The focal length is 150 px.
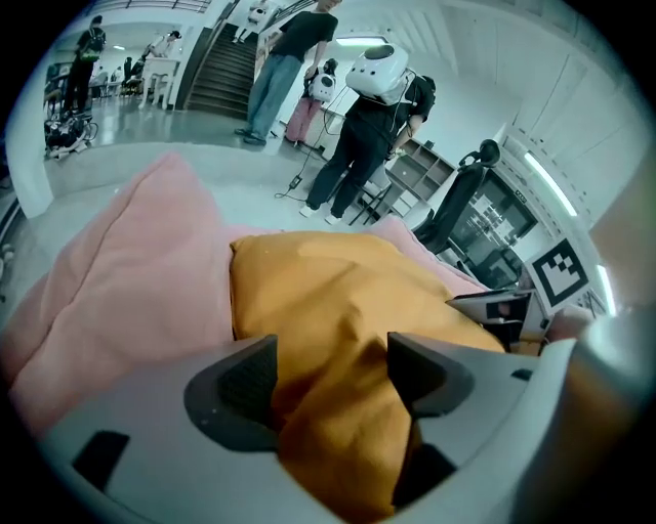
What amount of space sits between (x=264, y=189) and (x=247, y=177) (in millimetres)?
195

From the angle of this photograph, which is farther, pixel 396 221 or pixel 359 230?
pixel 359 230

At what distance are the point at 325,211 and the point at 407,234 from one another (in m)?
1.281

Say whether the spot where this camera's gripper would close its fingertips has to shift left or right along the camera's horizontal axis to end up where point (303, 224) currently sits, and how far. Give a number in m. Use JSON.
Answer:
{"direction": "left", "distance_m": 0.229}

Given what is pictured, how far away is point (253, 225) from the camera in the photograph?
38.15 inches

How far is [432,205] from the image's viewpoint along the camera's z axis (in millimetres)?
1717

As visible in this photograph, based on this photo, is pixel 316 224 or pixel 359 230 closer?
pixel 316 224

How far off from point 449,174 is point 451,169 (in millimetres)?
72

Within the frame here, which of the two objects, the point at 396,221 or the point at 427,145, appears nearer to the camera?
the point at 396,221

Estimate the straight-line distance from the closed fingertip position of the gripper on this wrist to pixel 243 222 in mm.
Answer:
1063

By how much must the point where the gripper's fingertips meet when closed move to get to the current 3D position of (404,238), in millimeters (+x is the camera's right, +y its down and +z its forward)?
(200, -118, 302)

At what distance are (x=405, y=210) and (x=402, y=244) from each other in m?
1.534

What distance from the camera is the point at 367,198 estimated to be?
2258mm

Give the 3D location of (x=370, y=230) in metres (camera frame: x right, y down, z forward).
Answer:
(0.127, -0.099, 0.480)

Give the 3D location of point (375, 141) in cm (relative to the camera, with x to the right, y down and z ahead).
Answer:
(32.0, -85.7, 91.9)

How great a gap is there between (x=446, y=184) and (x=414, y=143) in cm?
69.9

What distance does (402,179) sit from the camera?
1.872 meters

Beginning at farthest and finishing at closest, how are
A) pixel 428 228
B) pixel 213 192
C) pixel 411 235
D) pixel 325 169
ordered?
pixel 325 169 > pixel 213 192 > pixel 428 228 > pixel 411 235

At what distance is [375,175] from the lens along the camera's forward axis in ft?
4.068

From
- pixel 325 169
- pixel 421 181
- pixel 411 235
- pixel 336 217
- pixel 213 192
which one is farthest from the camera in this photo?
pixel 421 181

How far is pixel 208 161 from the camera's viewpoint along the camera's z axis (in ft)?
2.866

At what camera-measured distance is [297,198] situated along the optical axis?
1.462m

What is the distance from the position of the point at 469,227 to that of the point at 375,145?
406.2 centimetres

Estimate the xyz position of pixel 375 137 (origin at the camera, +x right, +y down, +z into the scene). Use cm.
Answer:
(31.8, -88.0, 90.1)

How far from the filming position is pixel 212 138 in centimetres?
88.9

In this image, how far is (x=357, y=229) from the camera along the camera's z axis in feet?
5.572
